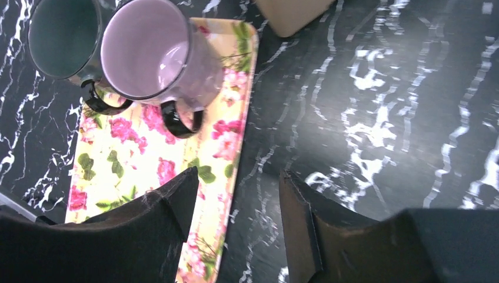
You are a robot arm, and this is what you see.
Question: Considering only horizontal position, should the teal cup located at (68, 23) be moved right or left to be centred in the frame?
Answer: Right.

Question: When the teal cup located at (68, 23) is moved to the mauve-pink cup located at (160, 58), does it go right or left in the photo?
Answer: Right.

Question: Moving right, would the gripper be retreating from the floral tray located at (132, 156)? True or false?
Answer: True.

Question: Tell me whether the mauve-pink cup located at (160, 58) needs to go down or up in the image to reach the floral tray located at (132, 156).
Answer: Down.

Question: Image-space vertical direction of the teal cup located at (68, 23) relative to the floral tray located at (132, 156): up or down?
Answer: Up.

